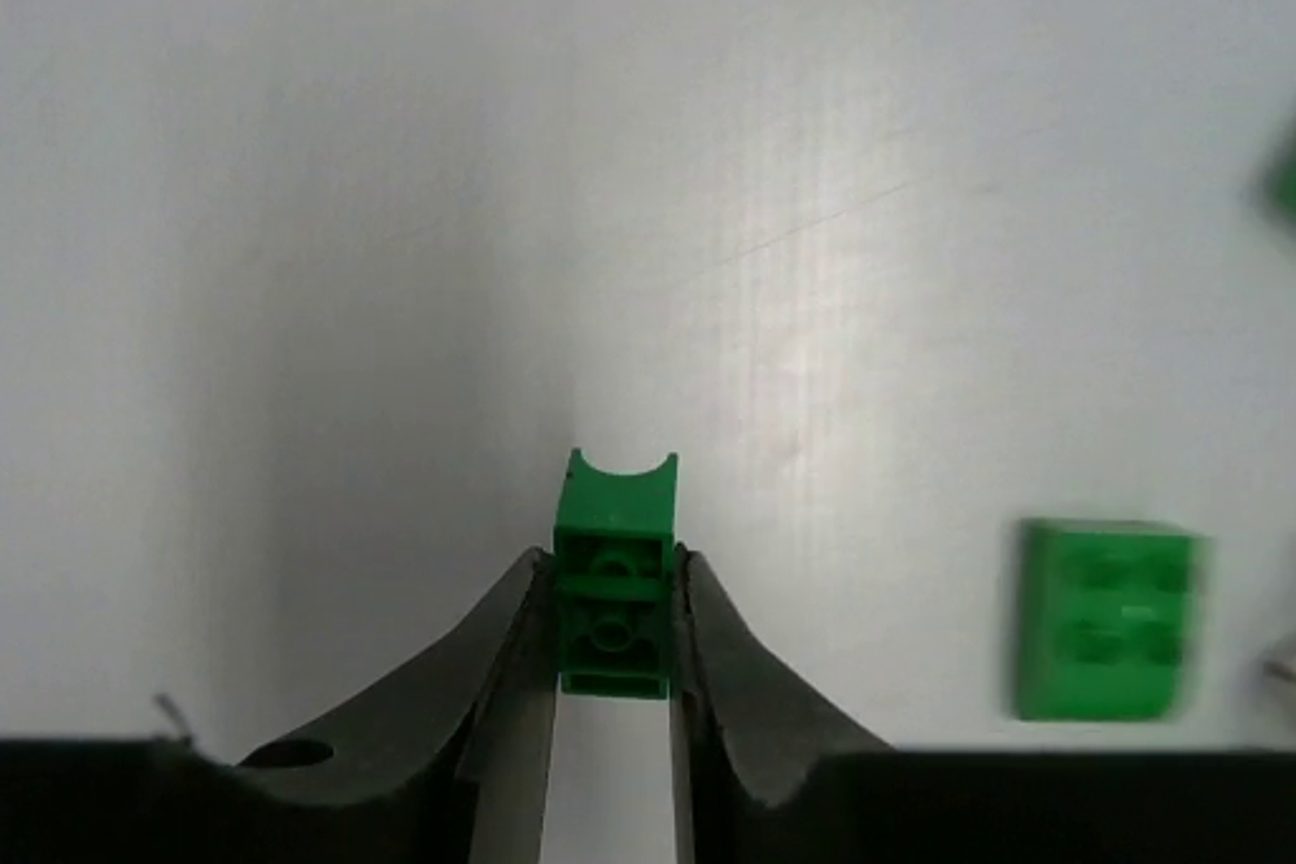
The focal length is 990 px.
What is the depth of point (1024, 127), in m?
0.21
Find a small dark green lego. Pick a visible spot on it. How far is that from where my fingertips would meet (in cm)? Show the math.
Where the fingertips would meet: at (615, 574), depth ≈ 14.9 cm
Small dark green lego: at (1107, 587), depth ≈ 20.9 cm
Ahead = object depth - fingertip depth = 20.9 - 14.9 = 6.0 cm
Right of the fingertips ≈ 10.2 cm
Down from the fingertips ≈ 0.9 cm
Distance = √(ahead² + right² + down²) = √(6.0² + 10.2² + 0.9²) = 11.9 cm
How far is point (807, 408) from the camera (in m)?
0.22
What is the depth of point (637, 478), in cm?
14.8
